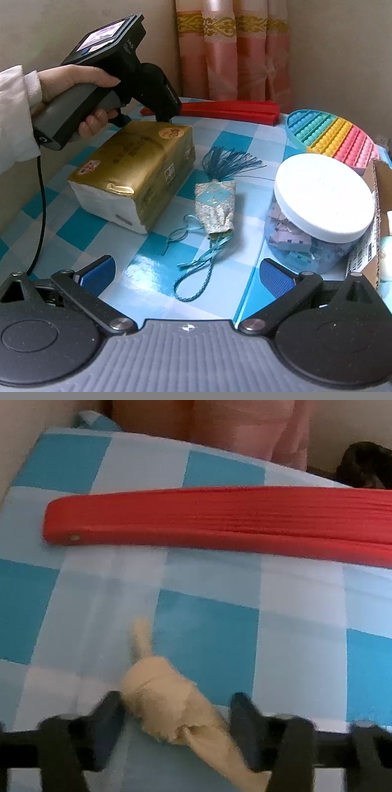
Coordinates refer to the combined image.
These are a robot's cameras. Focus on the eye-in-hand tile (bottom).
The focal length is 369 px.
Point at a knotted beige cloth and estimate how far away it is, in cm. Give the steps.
Pixel: (177, 706)
Endpoints: (164, 740), (211, 703)
Span in the image = sqrt((211 - 164)^2 + (740 - 703)^2) = 60 px
Actual span: about 2.3 cm
Distance from the camera = focal length * actual span / span in the image = 369 * 2.3 / 60 = 14.1 cm
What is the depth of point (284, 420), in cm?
28.8
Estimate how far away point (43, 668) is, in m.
0.169
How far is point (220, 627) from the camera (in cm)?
19.1
